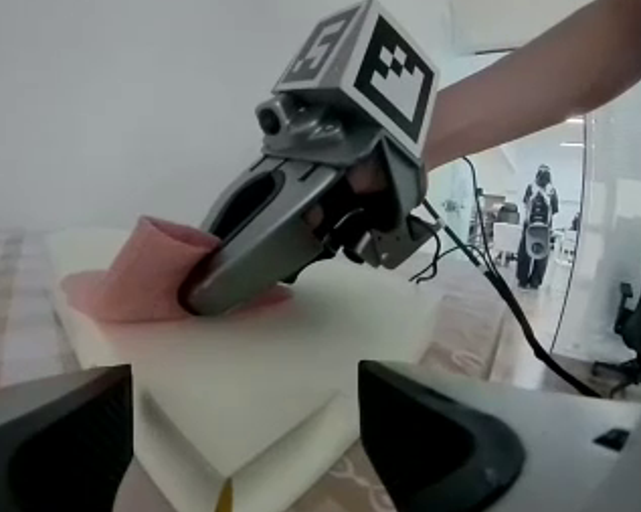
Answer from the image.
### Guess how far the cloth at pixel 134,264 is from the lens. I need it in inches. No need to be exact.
5

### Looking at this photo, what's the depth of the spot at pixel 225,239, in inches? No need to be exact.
6

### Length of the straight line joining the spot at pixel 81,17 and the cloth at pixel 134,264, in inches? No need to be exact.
26

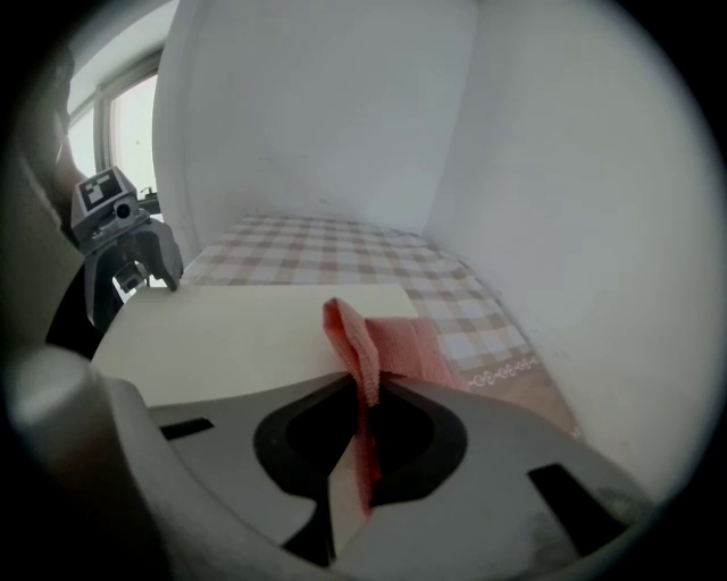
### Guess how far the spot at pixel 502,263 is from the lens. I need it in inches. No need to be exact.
13

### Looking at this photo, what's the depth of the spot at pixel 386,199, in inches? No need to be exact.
23

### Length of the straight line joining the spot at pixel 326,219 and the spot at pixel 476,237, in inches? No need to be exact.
19

